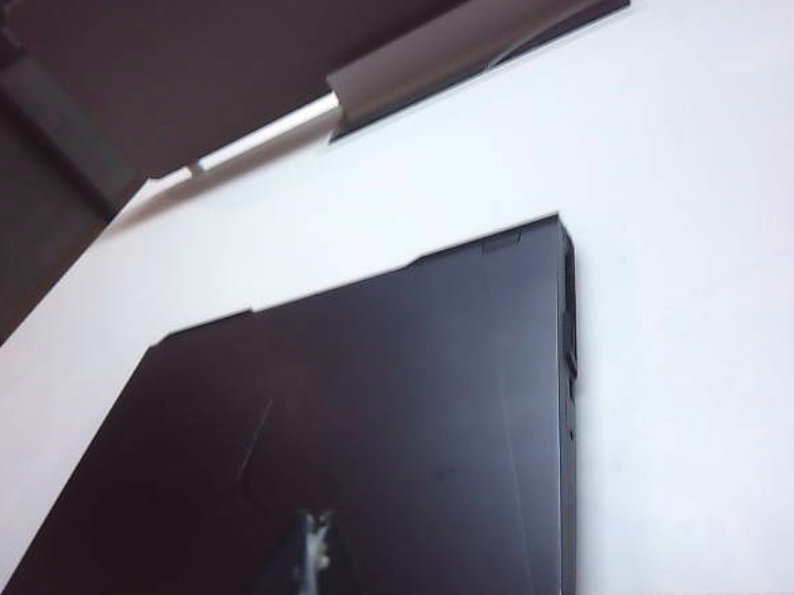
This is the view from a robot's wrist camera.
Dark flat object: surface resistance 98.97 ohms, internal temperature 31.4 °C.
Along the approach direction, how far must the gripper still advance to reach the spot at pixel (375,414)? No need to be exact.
18cm.
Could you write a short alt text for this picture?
A dark, flat, laptop-like object lies on a white surface, with other dark shapes at the upper left.
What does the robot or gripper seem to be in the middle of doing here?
Possibly approaching a flat dark device
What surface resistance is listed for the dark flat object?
The dark flat object's surface resistance is listed as 98.97 ohms.
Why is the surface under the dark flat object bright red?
It isn't red; it's white.
